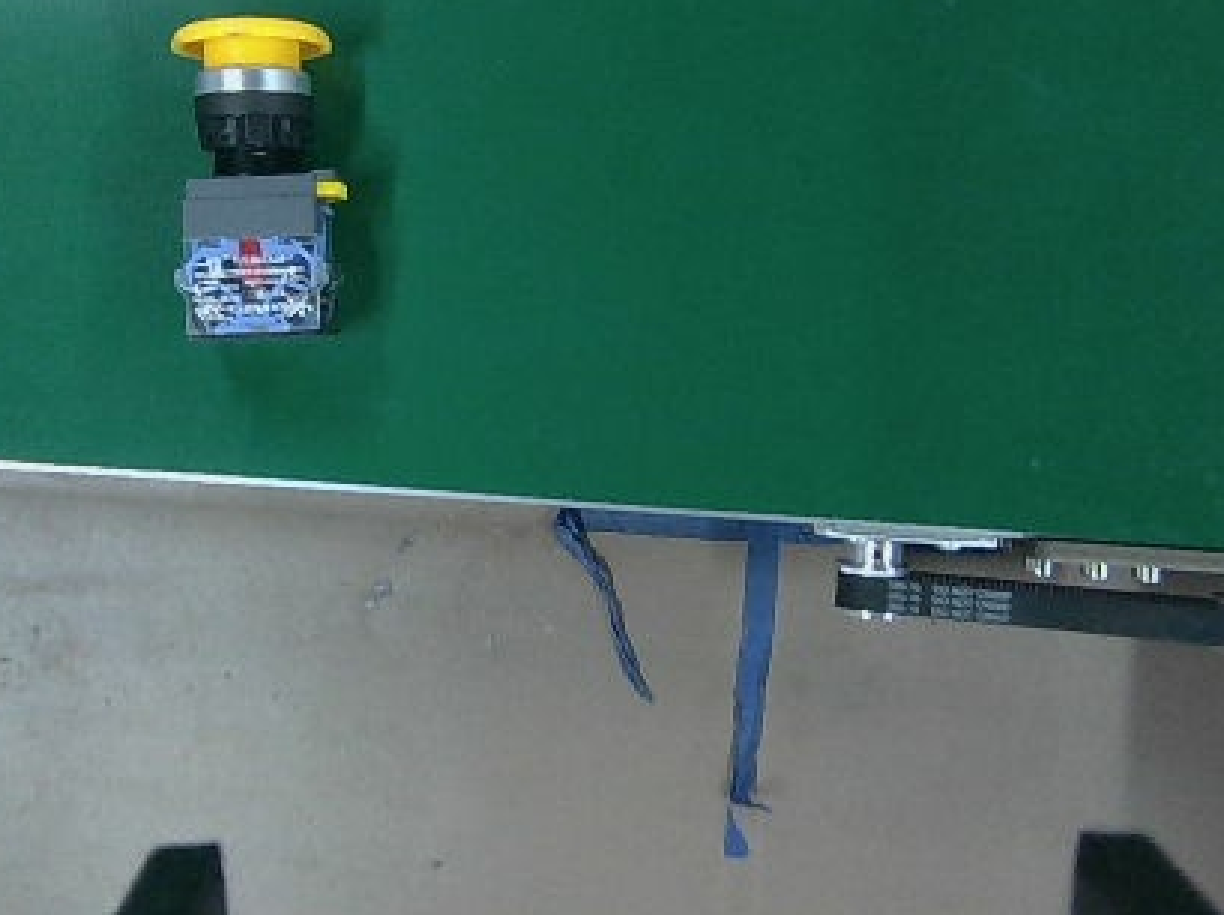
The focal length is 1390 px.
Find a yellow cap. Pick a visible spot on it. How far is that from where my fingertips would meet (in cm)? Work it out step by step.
Where the fingertips would meet: pixel (641, 871), depth ≈ 16.0 cm
Yellow cap: pixel (222, 40), depth ≈ 34.0 cm
Forward = object depth − fingertip depth = 34.0 − 16.0 = 18.0 cm
Right of the fingertips ≈ -8.9 cm
Down from the fingertips ≈ -13.9 cm
Straight-line distance = √(forward² + right² + down²) = √(18.0² + (-8.9)² + (-13.9)²) = 24.4 cm
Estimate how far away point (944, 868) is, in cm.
42.8
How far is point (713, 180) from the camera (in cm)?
36.3
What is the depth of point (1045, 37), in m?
0.364
